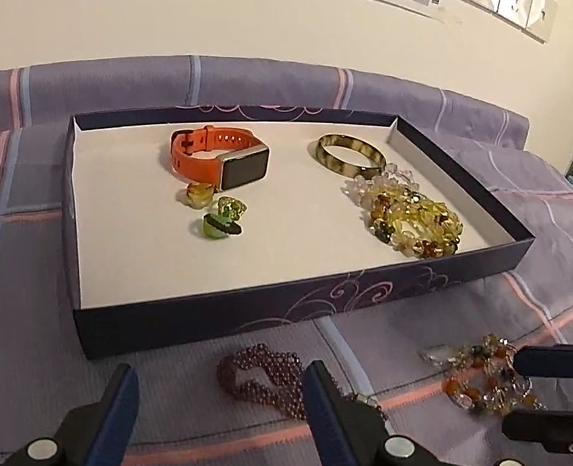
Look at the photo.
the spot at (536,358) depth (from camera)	7.0 inches
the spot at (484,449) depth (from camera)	5.9 inches
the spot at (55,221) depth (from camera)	7.9 inches
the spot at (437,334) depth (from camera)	8.0 inches
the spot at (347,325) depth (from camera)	7.6 inches
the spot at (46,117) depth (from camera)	12.1 inches
